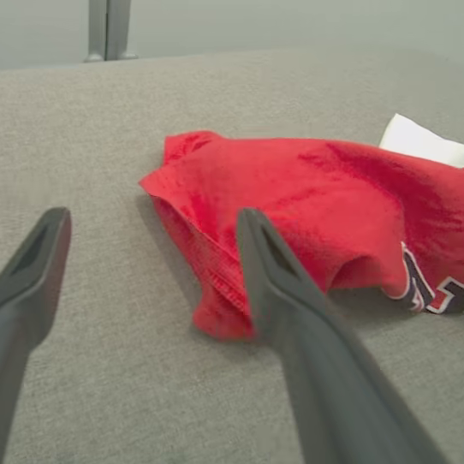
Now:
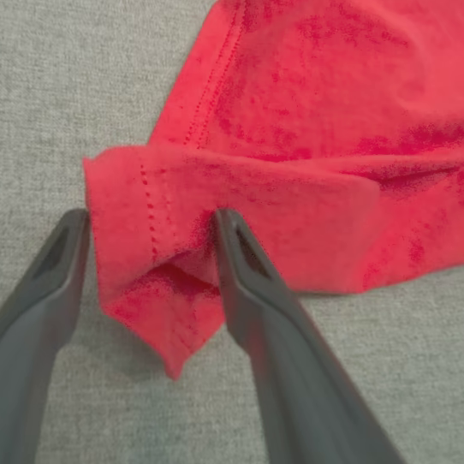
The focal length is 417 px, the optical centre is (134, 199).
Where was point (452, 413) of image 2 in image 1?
[228, 463]
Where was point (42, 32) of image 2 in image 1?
out of view
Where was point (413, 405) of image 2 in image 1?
out of view
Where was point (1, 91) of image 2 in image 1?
out of view
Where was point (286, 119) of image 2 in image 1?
hidden
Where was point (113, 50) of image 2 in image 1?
out of view
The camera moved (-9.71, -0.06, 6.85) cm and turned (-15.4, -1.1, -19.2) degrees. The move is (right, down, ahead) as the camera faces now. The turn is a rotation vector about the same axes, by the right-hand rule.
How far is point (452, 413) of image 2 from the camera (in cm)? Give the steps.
Same point in image 1: (228, 463)
Lens distortion: too large to triangulate
Depth by eye ~ 14.0 cm
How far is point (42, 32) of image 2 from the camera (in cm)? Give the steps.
Same point in image 1: out of view, so can't triangulate
Depth by eye ~ 15.5 cm
